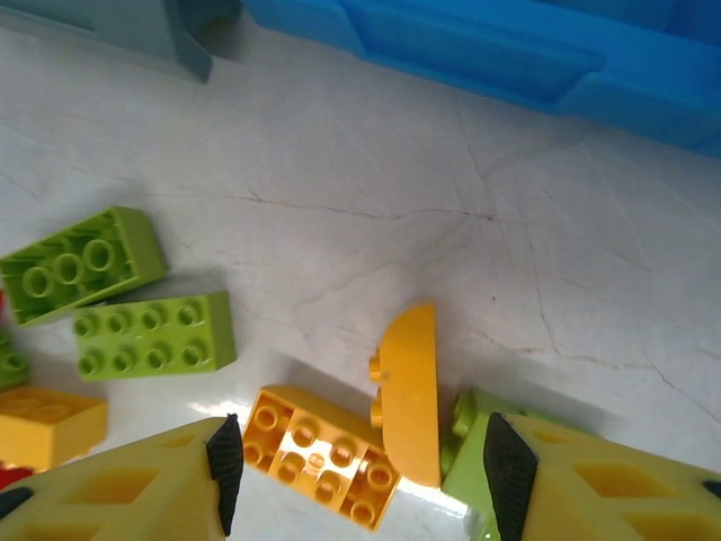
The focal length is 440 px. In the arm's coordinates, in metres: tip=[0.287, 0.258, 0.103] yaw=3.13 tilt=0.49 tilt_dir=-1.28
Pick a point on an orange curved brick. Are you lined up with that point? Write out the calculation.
Orange curved brick: at (408, 395)
Where the gripper would land: (388, 375)
Error right in the picture ≈ 0.006 m
Error up in the picture ≈ -0.006 m
Picture right, in the arm's axes = (cos(yaw), sin(yaw)) = (cos(3.13), sin(3.13)) = (-1.000, 0.012)
Picture up, in the arm's axes = (-sin(yaw), cos(yaw)) = (-0.012, -1.000)
Move = error right × picture right + error up × picture up = 0.006 × (-1.000, 0.012) + (-0.006) × (-0.012, -1.000) = (-0.006, 0.006) m
Target = tip + move = (0.287, 0.258) + (-0.006, 0.006) = (0.281, 0.264) m
Distance to move = √((-0.006)² + 0.006²) = 0.008 m
Lined up (within 0.02 m)? 0.008 < 0.02, so yes
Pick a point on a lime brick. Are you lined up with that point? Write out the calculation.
Lime brick: at (151, 335)
Where the gripper would land: (388, 375)
Error right in the picture ≈ -0.099 m
Error up in the picture ≈ 0.012 m
Picture right, in the arm's axes = (cos(yaw), sin(yaw)) = (cos(3.13), sin(3.13)) = (-1.000, 0.012)
Picture up, in the arm's axes = (-sin(yaw), cos(yaw)) = (-0.012, -1.000)
Move = error right × picture right + error up × picture up = -0.099 × (-1.000, 0.012) + 0.012 × (-0.012, -1.000) = (0.099, -0.013) m
Target = tip + move = (0.287, 0.258) + (0.099, -0.013) = (0.386, 0.245) m
Distance to move = √(0.099² + (-0.013)²) = 0.100 m
Lined up (within 0.02 m)? 0.100 ≥ 0.02, so no
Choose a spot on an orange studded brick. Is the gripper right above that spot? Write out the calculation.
Orange studded brick: at (321, 457)
Where the gripper would land: (388, 375)
Error right in the picture ≈ -0.028 m
Error up in the picture ≈ -0.035 m
Picture right, in the arm's axes = (cos(yaw), sin(yaw)) = (cos(3.13), sin(3.13)) = (-1.000, 0.012)
Picture up, in the arm's axes = (-sin(yaw), cos(yaw)) = (-0.012, -1.000)
Move = error right × picture right + error up × picture up = -0.028 × (-1.000, 0.012) + (-0.035) × (-0.012, -1.000) = (0.028, 0.035) m
Target = tip + move = (0.287, 0.258) + (0.028, 0.035) = (0.315, 0.293) m
Distance to move = √(0.028² + 0.035²) = 0.045 m
Lined up (within 0.02 m)? 0.045 ≥ 0.02, so no
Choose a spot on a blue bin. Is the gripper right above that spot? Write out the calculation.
Blue bin: at (484, 51)
Where the gripper would land: (388, 375)
Error right in the picture ≈ 0.032 m
Error up in the picture ≈ 0.099 m
Picture right, in the arm's axes = (cos(yaw), sin(yaw)) = (cos(3.13), sin(3.13)) = (-1.000, 0.012)
Picture up, in the arm's axes = (-sin(yaw), cos(yaw)) = (-0.012, -1.000)
Move = error right × picture right + error up × picture up = 0.032 × (-1.000, 0.012) + 0.099 × (-0.012, -1.000) = (-0.033, -0.099) m
Target = tip + move = (0.287, 0.258) + (-0.033, -0.099) = (0.254, 0.159) m
Distance to move = √((-0.033)² + (-0.099)²) = 0.104 m
Lined up (within 0.02 m)? 0.104 ≥ 0.02, so no
